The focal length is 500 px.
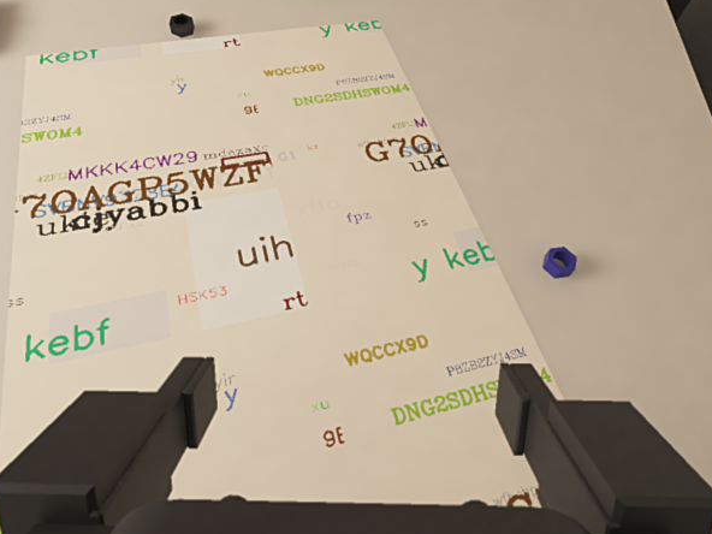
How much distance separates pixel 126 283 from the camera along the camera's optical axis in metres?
0.213

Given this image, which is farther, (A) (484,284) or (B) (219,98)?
(B) (219,98)

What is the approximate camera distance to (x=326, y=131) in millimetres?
268

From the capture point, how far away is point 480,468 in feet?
0.609

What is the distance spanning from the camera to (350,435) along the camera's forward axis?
7.41 inches

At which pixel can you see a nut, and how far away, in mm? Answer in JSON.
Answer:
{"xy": [563, 257], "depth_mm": 234}

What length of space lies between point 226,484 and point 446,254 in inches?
5.28

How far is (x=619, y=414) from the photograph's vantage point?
0.321 ft

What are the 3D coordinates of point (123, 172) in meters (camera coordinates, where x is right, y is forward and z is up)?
(-0.114, 0.244, 0.046)

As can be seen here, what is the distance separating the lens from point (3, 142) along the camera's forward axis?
248 mm

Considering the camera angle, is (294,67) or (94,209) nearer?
(94,209)

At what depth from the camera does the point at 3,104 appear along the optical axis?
0.856 feet

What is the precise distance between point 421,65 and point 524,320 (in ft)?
0.568

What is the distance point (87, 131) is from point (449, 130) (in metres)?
0.192

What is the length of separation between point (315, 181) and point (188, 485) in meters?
0.147

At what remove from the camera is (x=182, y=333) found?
204mm

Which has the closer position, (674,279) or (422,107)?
(674,279)

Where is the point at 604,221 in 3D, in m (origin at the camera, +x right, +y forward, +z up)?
(0.126, 0.251, 0.023)
